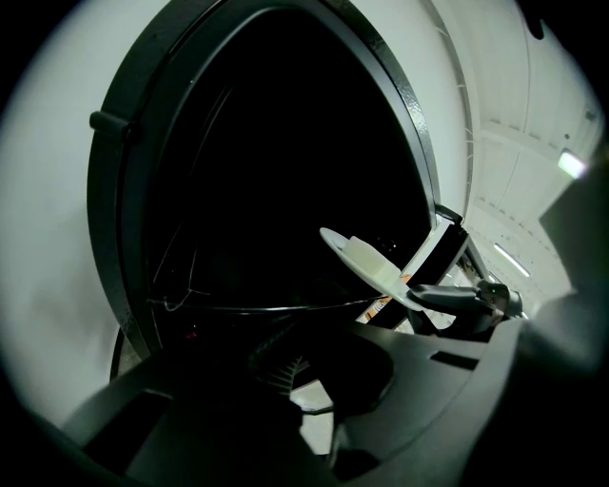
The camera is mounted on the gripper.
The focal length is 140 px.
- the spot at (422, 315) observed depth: 0.106m
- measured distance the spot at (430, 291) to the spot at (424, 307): 0.017m
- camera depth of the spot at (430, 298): 0.102m
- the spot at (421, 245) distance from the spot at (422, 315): 0.156m
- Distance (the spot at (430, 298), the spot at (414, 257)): 0.147m
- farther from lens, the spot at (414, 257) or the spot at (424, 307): the spot at (414, 257)
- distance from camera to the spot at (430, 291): 0.107m
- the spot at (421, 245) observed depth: 0.213m
